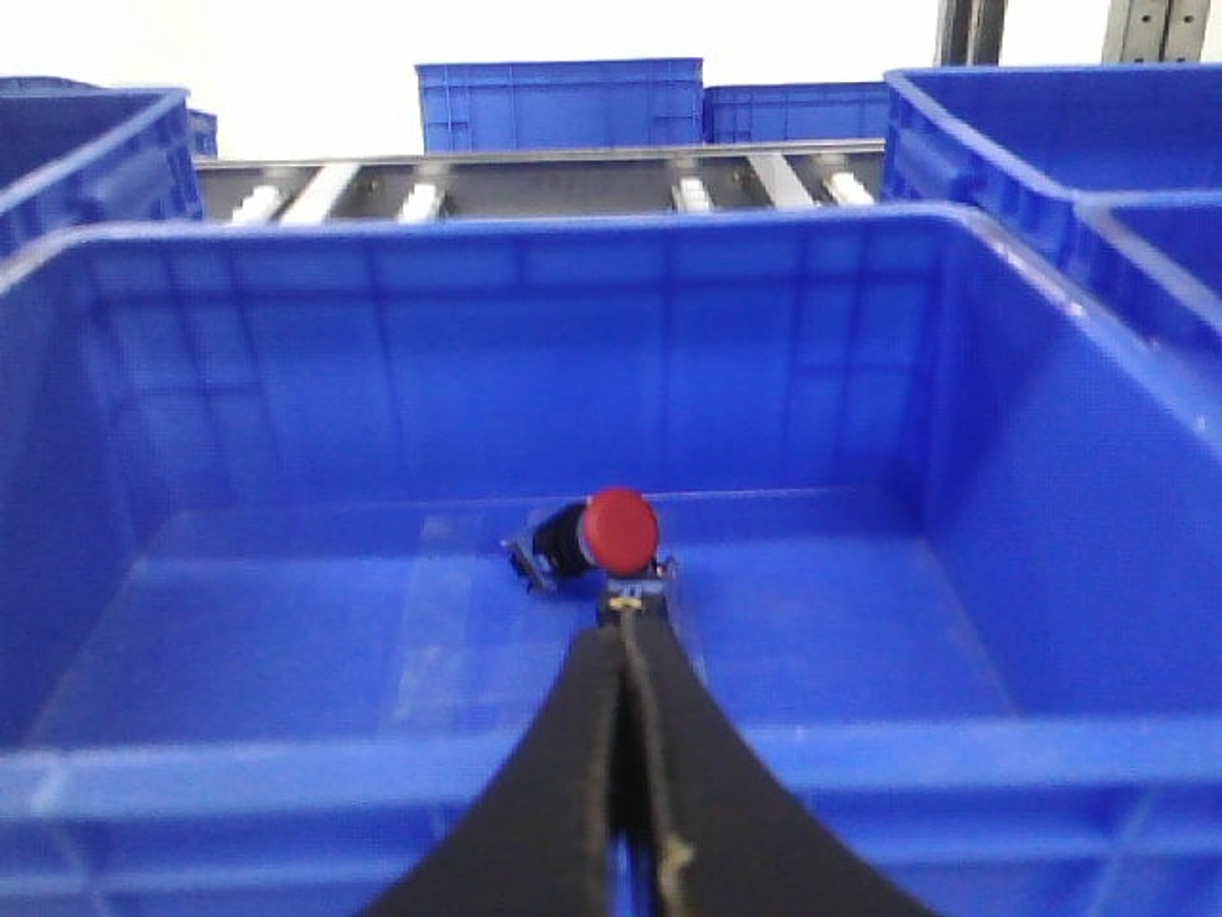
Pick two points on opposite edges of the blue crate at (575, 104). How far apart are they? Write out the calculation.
True size ≈ 41.2 cm
Endpoints: (420, 108), (700, 101)
Apparent size = √((700 − 420)² + (108 − 101)²) = 280 px
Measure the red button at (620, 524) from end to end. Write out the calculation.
True size ≈ 3.6 cm
Endpoints: (620, 488), (620, 574)
Apparent size = 574 − 488 = 86 px
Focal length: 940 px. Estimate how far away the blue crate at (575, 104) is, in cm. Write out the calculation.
Depth = focal length × true size ÷ apparent size = 940 × 41.2 ÷ 280 = 138.3 cm
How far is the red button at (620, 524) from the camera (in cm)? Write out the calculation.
Depth = focal length × true size ÷ apparent size = 940 × 3.6 ÷ 86 = 39.3 cm
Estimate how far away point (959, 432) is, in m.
0.433
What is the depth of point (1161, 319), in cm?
36.5
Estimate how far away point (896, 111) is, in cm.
68.8
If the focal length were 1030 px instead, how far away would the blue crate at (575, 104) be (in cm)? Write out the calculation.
Depth = focal length × true size ÷ apparent size = 1030 × 41.2 ÷ 280 = 151.6 cm
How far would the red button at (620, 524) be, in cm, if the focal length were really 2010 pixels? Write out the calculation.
Depth = focal length × true size ÷ apparent size = 2010 × 3.6 ÷ 86 = 84.1 cm
